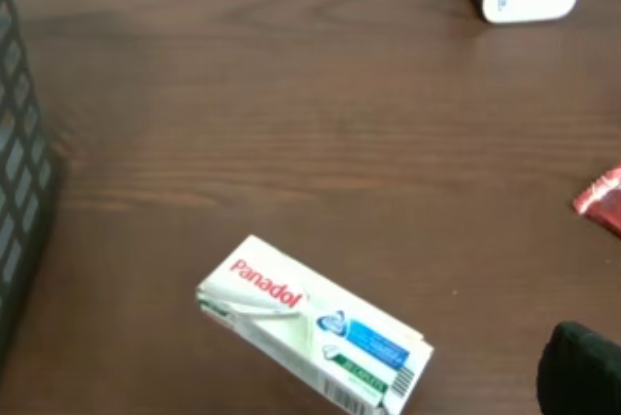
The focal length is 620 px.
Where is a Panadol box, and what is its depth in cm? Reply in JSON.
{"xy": [336, 342], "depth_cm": 32.7}
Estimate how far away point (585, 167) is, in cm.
44.4
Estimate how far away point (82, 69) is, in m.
0.566
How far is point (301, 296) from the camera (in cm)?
35.0
